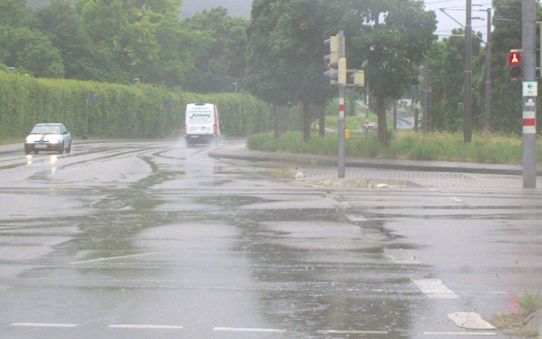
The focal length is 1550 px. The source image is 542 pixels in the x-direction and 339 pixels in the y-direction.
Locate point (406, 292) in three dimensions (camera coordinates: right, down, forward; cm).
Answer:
(113, 102, 1293)

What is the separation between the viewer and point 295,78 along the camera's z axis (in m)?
64.2

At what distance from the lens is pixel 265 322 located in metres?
11.2

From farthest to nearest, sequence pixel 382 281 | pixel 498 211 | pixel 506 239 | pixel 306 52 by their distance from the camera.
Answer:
pixel 306 52 → pixel 498 211 → pixel 506 239 → pixel 382 281

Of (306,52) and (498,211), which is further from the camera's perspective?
(306,52)

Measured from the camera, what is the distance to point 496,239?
18.4 m

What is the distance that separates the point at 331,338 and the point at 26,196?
17.1m

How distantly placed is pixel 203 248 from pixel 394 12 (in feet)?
130

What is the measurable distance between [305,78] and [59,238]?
4627cm

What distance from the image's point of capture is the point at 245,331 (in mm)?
10802

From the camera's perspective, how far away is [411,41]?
52926mm

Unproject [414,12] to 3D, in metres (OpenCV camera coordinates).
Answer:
(4.99, -5.42, 54.10)

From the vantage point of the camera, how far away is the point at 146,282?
44.2 ft

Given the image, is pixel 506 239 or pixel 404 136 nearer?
pixel 506 239

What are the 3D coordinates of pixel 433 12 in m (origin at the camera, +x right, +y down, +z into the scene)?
(5.59, -5.39, 53.59)

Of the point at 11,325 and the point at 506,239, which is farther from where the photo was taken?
the point at 506,239

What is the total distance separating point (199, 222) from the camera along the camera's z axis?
20.4 metres

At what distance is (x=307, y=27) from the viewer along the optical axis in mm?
53373

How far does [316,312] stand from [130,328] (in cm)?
167

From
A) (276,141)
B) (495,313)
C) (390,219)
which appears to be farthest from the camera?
(276,141)

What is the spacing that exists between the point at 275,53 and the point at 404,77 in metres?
11.5

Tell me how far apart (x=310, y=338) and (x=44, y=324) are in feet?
6.18

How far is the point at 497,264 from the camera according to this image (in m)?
15.6
